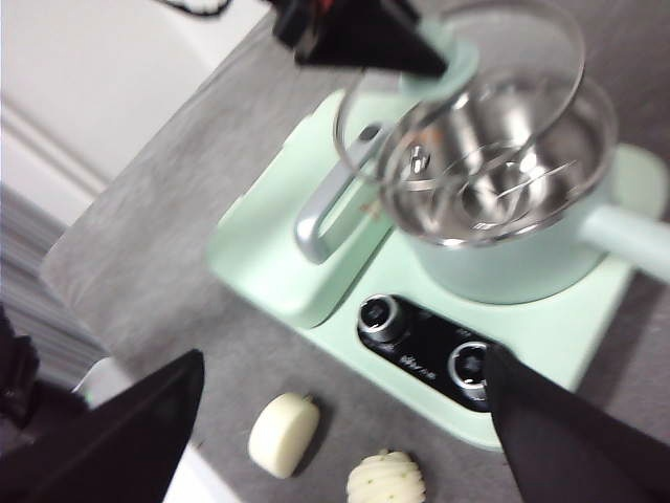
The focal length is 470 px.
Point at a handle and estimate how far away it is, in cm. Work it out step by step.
Position in the image: (620, 231)
Opposite edges: (624, 258), (644, 217)
Span in the image = √((644 − 624)² + (258 − 217)²) = 46 px
Real span ≈ 2.5 cm
Depth = focal length × real span ÷ span in the image = 470 × 2.5 ÷ 46 = 25.5 cm
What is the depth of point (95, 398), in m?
0.56
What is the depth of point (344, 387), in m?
0.42
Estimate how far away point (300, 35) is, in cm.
27.8
